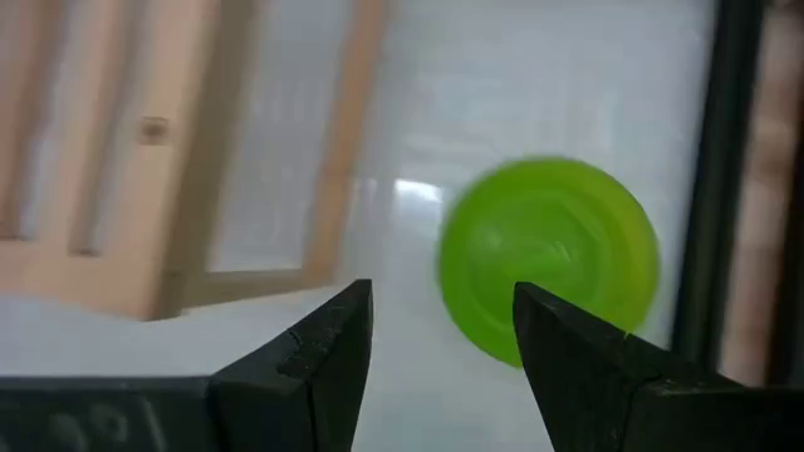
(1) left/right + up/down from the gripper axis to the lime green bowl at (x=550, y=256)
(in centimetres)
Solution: right: 8.1 centimetres, down: 5.2 centimetres
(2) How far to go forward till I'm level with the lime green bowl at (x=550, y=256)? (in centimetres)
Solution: 14.1 centimetres
